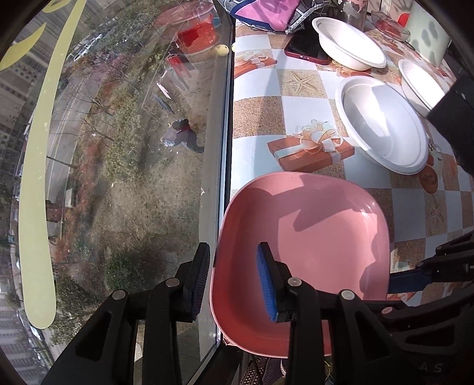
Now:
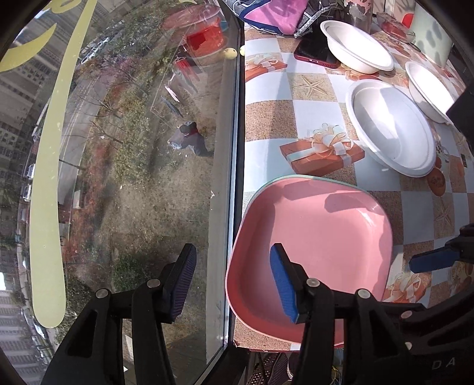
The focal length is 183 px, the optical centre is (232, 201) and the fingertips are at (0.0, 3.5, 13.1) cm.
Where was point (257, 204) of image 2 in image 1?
[240, 201]
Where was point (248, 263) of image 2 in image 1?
[235, 262]
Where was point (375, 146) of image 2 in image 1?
[365, 143]
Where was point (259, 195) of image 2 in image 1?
[241, 192]
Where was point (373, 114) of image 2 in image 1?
[364, 110]
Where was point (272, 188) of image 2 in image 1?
[256, 185]
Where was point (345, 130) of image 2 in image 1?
[334, 127]
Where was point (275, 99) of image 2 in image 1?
[263, 96]
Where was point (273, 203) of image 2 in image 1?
[258, 200]
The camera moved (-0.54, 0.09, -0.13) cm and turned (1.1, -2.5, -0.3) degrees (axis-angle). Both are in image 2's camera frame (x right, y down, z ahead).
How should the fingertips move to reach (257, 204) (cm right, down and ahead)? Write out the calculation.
Match in image 1: (240, 201)
Lens distortion: small
Corrected for the turn = (240, 201) rotated by (-1.1, 2.5, 0.3) degrees = (248, 205)
Shift in x = 248 - 257 = -9 px, too small to triangulate
Estimated depth ≈ 16.9 cm
Right of the camera = (x - centre x) · depth / focal length = (257 - 232) · 16.9 / 183 = 2.3 cm
Down from the camera = (y - centre y) · depth / focal length = (204 - 201) · 16.9 / 183 = 0.3 cm
From the fingertips = (right, down, depth) - fingertips = (2.3, 0.3, 16.9) - (0.0, 3.5, 13.1) = (2.3, -3.2, 3.8) cm
Between the fingers? no
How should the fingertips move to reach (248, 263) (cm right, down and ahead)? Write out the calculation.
Match in image 1: (235, 262)
Lens distortion: small
Corrected for the turn = (235, 262) rotated by (-1.1, 2.5, 0.3) degrees = (243, 266)
Shift in x = 243 - 248 = -5 px, too small to triangulate
Estimated depth ≈ 18.1 cm
Right of the camera ≈ 1.6 cm
Down from the camera ≈ 6.4 cm
From the fingertips = (right, down, depth) - fingertips = (1.6, 6.4, 18.1) - (0.0, 3.5, 13.1) = (1.6, 2.9, 5.0) cm
Between the fingers? no
